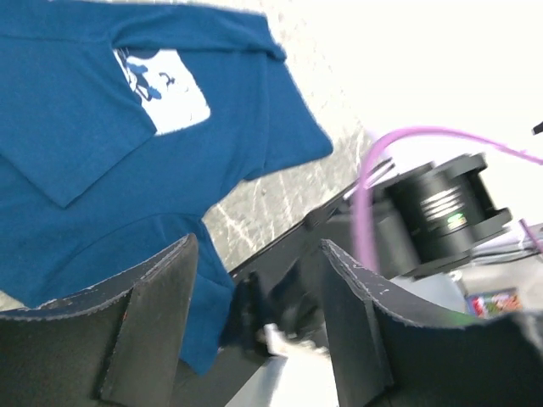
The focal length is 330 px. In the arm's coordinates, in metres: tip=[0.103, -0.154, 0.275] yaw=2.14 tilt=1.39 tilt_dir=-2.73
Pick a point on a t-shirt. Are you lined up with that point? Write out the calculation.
T-shirt: at (140, 109)
Going straight down, the gripper lands at: (100, 309)
Offset right in the picture ≈ -0.009 m (measured parallel to the ground, though from here the point appears right of the landing spot)
Offset up in the picture ≈ 0.248 m
Picture right, in the arm's axes = (cos(yaw), sin(yaw)) = (cos(2.14), sin(2.14)) = (-0.539, 0.842)
Picture up, in the arm's axes = (-sin(yaw), cos(yaw)) = (-0.842, -0.539)
Move = offset right · picture right + offset up · picture up = -0.009 · (-0.539, 0.842) + 0.248 · (-0.842, -0.539) = (-0.204, -0.141) m
New position = tip + move = (0.103, -0.154) + (-0.204, -0.141) = (-0.101, -0.295) m
Length of the move = √((-0.204)² + (-0.141)²) = 0.248 m
Lined up (within 0.02 m)? 0.248 ≥ 0.02, so no
